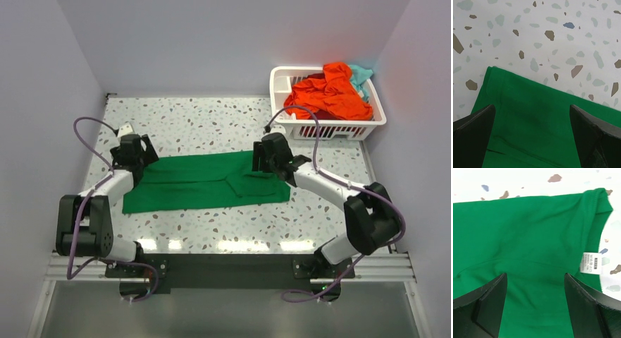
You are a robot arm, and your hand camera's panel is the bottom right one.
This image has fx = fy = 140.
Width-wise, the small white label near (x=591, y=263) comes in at 2.9 cm.
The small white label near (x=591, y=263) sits 21.4 cm from the camera.
